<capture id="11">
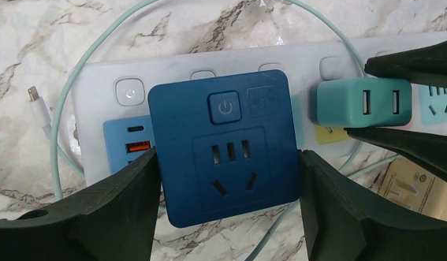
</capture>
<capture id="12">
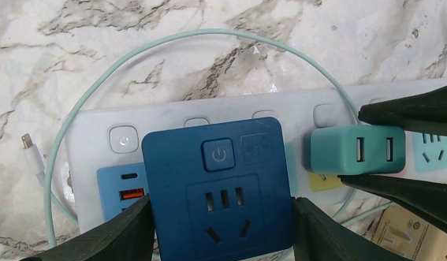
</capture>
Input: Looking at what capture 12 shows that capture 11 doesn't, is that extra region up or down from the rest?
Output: Up.
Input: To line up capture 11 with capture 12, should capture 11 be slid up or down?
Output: Down.
